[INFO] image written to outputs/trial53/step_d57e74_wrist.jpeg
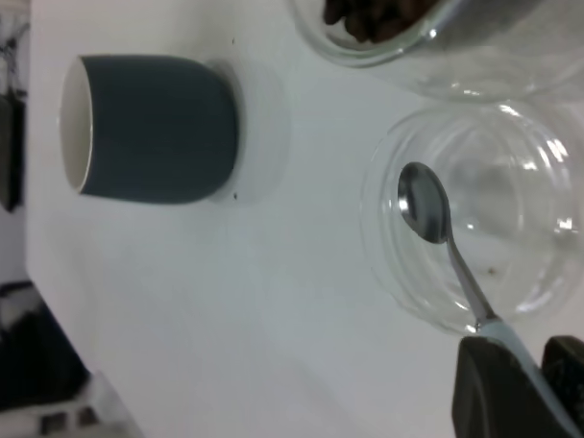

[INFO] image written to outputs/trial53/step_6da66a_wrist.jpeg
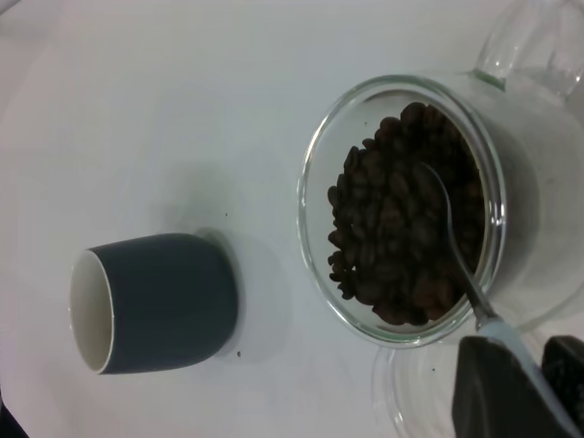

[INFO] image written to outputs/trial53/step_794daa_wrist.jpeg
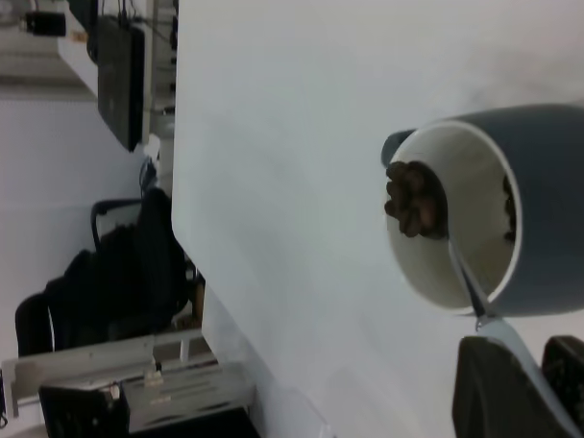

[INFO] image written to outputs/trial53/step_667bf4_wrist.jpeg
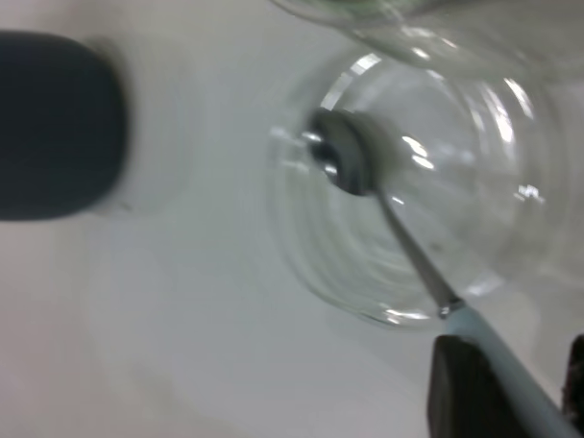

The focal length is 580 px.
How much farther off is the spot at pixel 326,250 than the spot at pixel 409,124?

1.1 inches

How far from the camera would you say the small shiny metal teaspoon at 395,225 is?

7.1 inches

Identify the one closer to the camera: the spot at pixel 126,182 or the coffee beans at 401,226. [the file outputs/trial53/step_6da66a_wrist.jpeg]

the coffee beans at 401,226

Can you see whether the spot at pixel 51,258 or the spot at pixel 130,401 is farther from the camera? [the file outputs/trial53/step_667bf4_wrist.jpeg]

the spot at pixel 51,258

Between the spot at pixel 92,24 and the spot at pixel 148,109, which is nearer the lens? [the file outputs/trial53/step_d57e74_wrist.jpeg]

the spot at pixel 148,109

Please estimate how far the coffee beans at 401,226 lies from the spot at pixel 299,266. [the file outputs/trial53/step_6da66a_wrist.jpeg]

6.2 inches

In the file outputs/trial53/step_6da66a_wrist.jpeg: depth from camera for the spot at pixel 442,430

10.7 inches

